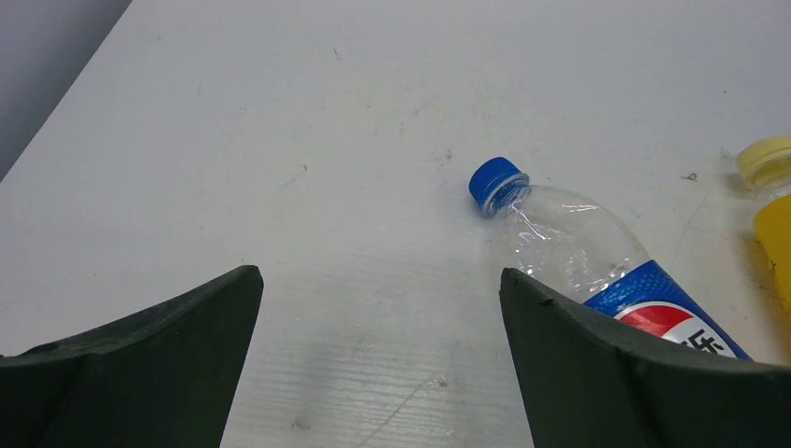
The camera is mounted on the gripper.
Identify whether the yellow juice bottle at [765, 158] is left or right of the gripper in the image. Right.
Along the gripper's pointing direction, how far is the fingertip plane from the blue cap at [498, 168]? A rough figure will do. Roughly 9 centimeters.
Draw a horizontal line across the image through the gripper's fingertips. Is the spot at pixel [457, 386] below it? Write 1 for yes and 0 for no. 1.
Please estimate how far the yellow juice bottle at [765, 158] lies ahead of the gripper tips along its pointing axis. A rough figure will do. Roughly 10 centimeters.
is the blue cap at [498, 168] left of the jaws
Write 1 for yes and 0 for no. 0
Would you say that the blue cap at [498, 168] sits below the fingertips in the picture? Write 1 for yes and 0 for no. 0.
